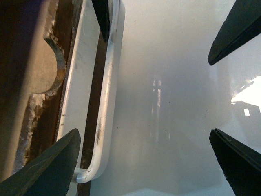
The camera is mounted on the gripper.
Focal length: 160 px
In terms of distance from the camera, by what margin does point (200, 42) exceed point (106, 96)? No need to be exact. Answer: How much farther point (200, 42) is than point (106, 96) from the camera: 17 centimetres.
In terms of distance from the camera, by what margin does point (140, 123) exceed the white bar handle at (104, 102)? No need to be exact. Answer: How much farther point (140, 123) is than the white bar handle at (104, 102) from the camera: 17 centimetres.
In terms of distance from the camera, by what margin does point (163, 47) exceed point (115, 44)? No need to be exact. Answer: How much farther point (163, 47) is than point (115, 44) from the camera: 18 centimetres.
In terms of distance from the camera, by what margin does point (160, 150) exceed point (237, 174)? No need to be exact. Answer: How much farther point (160, 150) is than point (237, 174) from the camera: 18 centimetres.
